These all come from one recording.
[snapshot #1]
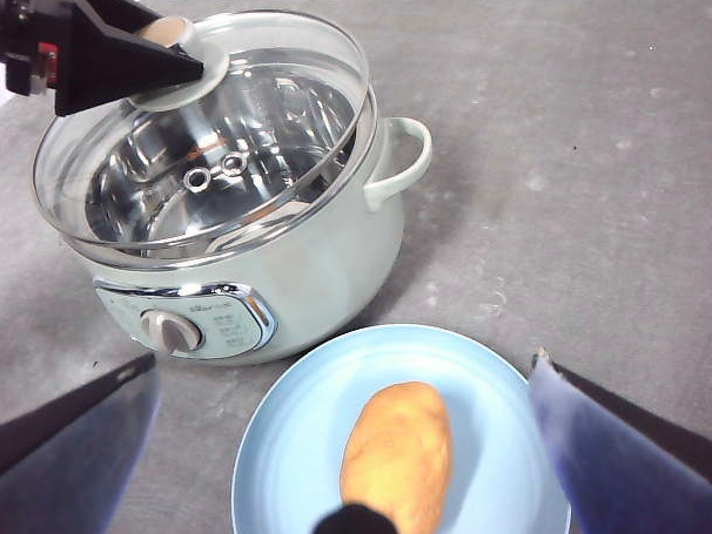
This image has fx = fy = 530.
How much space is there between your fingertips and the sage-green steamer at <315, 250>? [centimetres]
The straight-line distance between the gripper tips and the sage-green steamer at <315, 250> is 19.9 centimetres.
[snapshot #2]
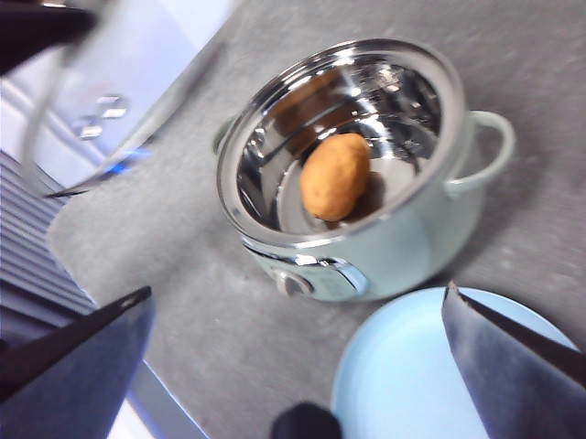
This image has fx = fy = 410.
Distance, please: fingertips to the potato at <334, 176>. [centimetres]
The potato at <334, 176> is located 26.2 centimetres from the end effector's fingertips.
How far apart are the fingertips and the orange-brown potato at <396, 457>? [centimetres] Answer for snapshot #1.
The straight-line distance between the gripper tips and the orange-brown potato at <396, 457> is 17.2 centimetres.
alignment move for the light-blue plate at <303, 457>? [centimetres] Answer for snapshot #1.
To aim the arm at the light-blue plate at <303, 457>, jog it 2.8 centimetres to the left and 17.4 centimetres down.
